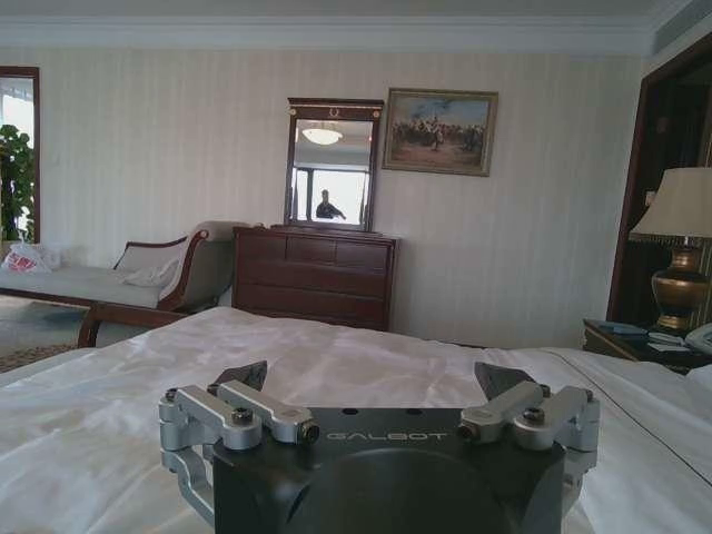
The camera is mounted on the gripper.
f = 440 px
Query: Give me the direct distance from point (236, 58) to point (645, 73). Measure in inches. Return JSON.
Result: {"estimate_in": 118.9}
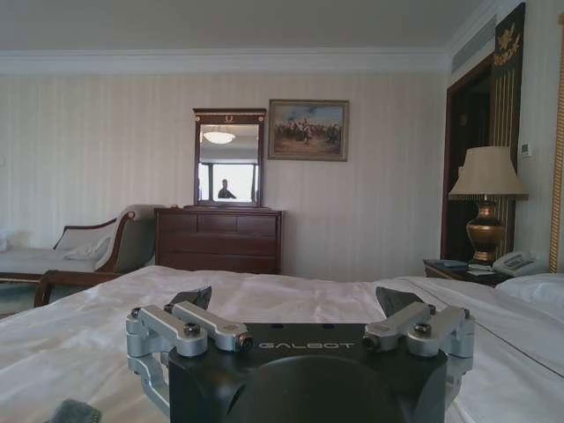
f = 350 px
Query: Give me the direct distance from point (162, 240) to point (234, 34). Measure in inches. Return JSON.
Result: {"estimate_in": 79.3}
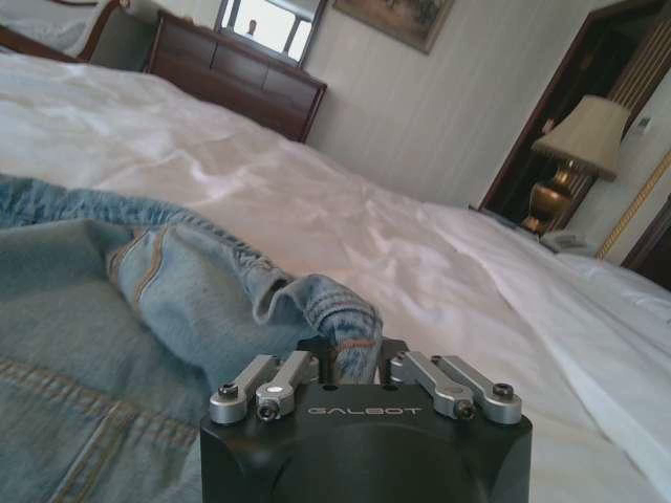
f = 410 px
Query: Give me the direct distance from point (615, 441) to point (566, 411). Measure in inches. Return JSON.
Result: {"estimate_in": 1.9}
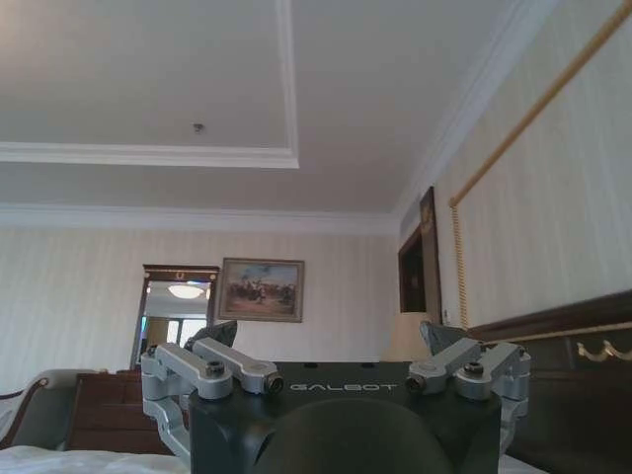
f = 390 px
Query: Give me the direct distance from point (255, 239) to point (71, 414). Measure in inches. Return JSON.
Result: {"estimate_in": 86.6}
